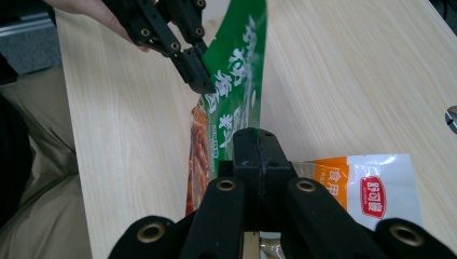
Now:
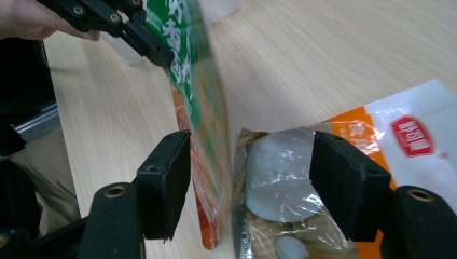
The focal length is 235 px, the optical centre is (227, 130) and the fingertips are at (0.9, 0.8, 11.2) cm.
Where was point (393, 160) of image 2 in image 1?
[353, 211]
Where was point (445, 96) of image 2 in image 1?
[409, 174]
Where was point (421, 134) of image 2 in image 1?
[380, 198]
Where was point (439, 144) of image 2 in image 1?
[387, 212]
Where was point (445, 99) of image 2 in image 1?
[408, 177]
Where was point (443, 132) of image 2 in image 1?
[395, 204]
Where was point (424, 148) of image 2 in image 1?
[377, 211]
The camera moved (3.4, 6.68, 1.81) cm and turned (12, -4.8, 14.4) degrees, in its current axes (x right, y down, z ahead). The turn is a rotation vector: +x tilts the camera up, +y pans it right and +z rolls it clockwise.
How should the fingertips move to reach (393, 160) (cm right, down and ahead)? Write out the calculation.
Same point in image 1: (353, 211)
Lens distortion: small
Without the rotation = (353, 211) rotated by (-12, 4.8, -14.4) degrees = (418, 234)
Parallax in y = 234 - 160 = 74 px
Pixels from centre = 234 - 130 = 104 px
Depth = (focal length · move down - pixels from centre · move ahead) / parallax = (235 · 6.68 - 104 · 1.81) / 74 = (1569.8 - 188.24) / 74 = 1381.56 / 74 = 18.7 cm
Right of the camera ≈ 13.4 cm
Down from the camera ≈ 2.4 cm
Offset = (right, down, depth) - fingertips = (13.4, 2.4, 18.7) - (0.9, 0.8, 11.2) = (12.5, 1.6, 7.5) cm
Between the fingers? no
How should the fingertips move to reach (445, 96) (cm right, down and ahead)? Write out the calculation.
Same point in image 1: (409, 174)
Lens distortion: small
Without the rotation = (409, 174) rotated by (-12, 4.8, -14.4) degrees = (464, 176)
Parallax in y = 176 - 96 = 80 px
Pixels from centre = 176 - 130 = 46 px
Depth = (focal length · move down - pixels from centre · move ahead) / parallax = (235 · 6.68 - 46 · 1.81) / 80 = (1569.8 - 83.26) / 80 = 1486.54 / 80 = 18.6 cm
Right of the camera = (x - centre x) · depth / focal length = (445 - 227) · 18.6 / 235 = 17.3 cm
Down from the camera = (y - centre y) · depth / focal length = (96 - 130) · 18.6 / 235 = -2.7 cm
Offset = (right, down, depth) - fingertips = (17.3, -2.7, 18.6) - (0.9, 0.8, 11.2) = (16.4, -3.5, 7.4) cm
Between the fingers? no
